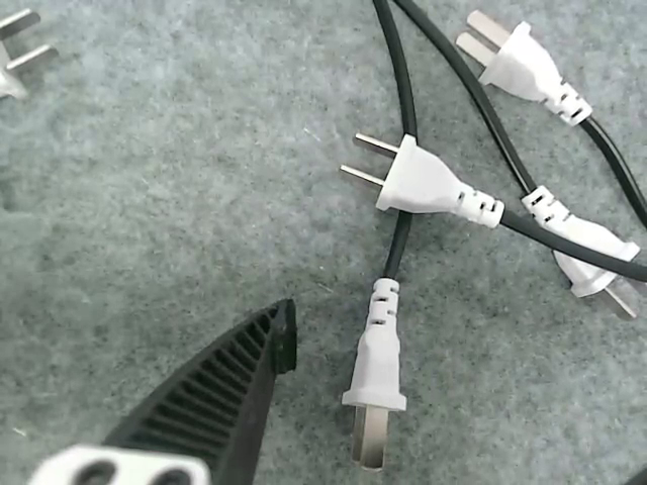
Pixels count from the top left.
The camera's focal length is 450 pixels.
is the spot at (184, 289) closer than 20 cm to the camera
Yes
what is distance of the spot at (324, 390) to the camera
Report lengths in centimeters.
I'd say 14.4 cm.
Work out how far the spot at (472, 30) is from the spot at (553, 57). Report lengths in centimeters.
The distance is about 3.4 cm.
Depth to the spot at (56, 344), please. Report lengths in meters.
About 0.136 m from the camera.
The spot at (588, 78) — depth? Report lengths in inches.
It's 7.2 in away.
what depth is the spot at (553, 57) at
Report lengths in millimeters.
Roughly 183 mm from the viewpoint.
